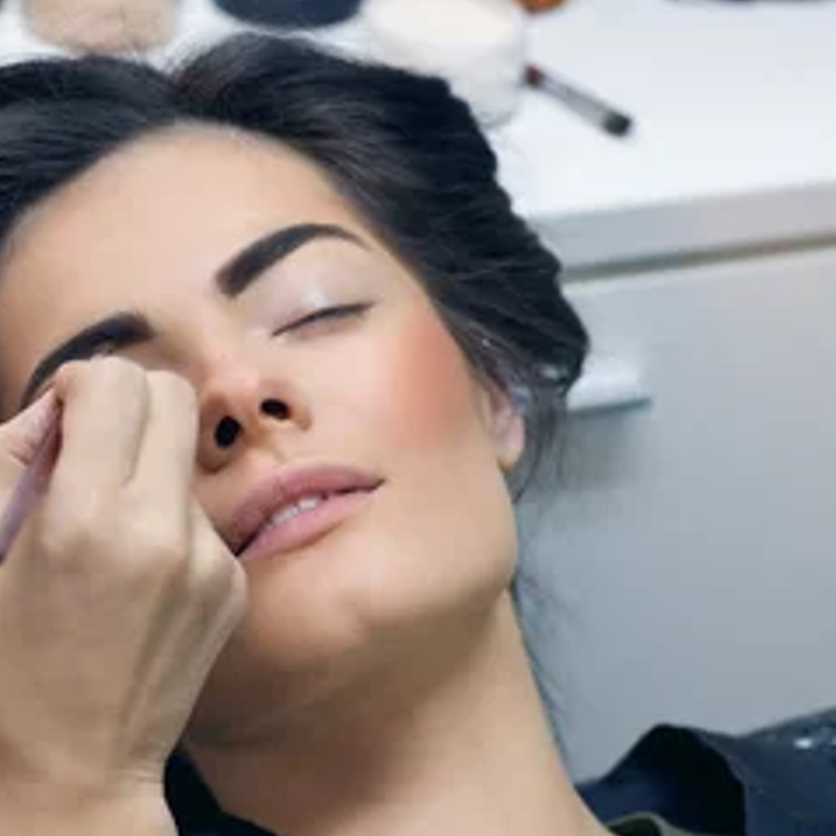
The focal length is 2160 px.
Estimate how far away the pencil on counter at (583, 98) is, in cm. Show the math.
Endpoints: (524, 69), (631, 132)
Physical size ≈ 7.3 cm
Apparent size = sqrt((631 - 524)^2 + (132 - 69)^2) = 124 px
Depth = focal length * physical size / apparent size = 2160 * 7.3 / 124 = 127.2 cm
